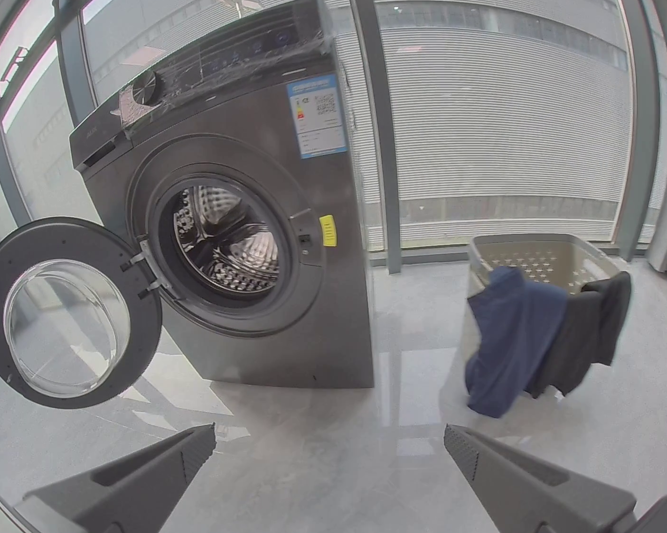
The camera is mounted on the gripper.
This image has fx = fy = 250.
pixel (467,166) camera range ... 104.2 centimeters
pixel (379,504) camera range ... 37.2 centimeters
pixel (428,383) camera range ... 62.6 centimeters
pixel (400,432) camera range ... 51.6 centimeters
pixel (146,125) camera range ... 33.7 centimeters
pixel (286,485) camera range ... 43.0 centimeters
